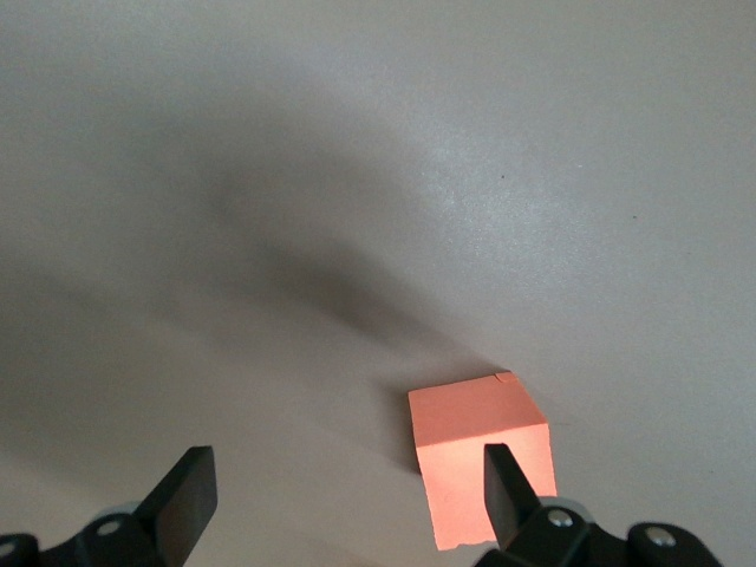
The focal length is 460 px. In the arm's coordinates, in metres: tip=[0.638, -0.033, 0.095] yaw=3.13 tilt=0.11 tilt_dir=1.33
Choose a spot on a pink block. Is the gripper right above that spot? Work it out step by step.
Pink block: pixel (463, 416)
Where the gripper would land: (363, 351)
Error right in the image ≈ 0.051 m
Error up in the image ≈ -0.020 m
Image right, in the arm's axes = (cos(yaw), sin(yaw)) = (cos(3.13), sin(3.13)) = (-1.000, 0.012)
Image up, in the arm's axes = (-sin(yaw), cos(yaw)) = (-0.012, -1.000)
Move = error right × image right + error up × image up = 0.051 × (-1.000, 0.012) + (-0.020) × (-0.012, -1.000) = (-0.051, 0.021) m
Goal = tip + move = (0.638, -0.033) + (-0.051, 0.021) = (0.587, -0.012) m
Length of the move = √((-0.051)² + 0.021²) = 0.055 m
Lined up (within 0.02 m)? 0.055 ≥ 0.02, so no
